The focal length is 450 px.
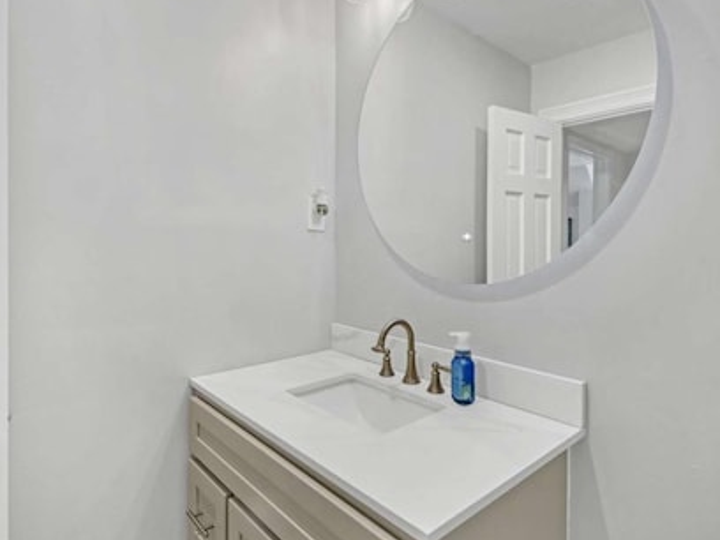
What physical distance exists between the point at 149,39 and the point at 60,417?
1.08 m

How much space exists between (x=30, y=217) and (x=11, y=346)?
322 mm

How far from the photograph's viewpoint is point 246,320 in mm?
1556

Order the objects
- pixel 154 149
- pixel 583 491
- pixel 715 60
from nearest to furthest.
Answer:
pixel 715 60 → pixel 583 491 → pixel 154 149

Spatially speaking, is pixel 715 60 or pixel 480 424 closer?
pixel 715 60

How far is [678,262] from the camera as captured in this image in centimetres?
92

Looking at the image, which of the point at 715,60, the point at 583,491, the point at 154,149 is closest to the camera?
the point at 715,60

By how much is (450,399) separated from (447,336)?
194 mm

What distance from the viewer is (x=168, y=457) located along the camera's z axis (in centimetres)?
143

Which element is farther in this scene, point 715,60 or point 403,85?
point 403,85

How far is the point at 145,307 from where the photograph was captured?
1344mm

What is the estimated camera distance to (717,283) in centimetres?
87

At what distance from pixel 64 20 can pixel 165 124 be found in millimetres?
340

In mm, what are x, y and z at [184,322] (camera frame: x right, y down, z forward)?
(-548, 157, 1423)

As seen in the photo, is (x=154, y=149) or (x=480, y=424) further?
(x=154, y=149)

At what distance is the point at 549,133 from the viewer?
1.13m

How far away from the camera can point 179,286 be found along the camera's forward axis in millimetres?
1406

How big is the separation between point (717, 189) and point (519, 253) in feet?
1.46

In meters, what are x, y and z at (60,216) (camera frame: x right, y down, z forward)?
(-0.78, -0.15, 1.18)

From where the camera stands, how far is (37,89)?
3.68 feet

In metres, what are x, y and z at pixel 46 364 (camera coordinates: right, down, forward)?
(-0.81, 0.24, 1.19)

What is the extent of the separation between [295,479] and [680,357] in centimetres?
84

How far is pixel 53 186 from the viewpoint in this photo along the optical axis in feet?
3.82
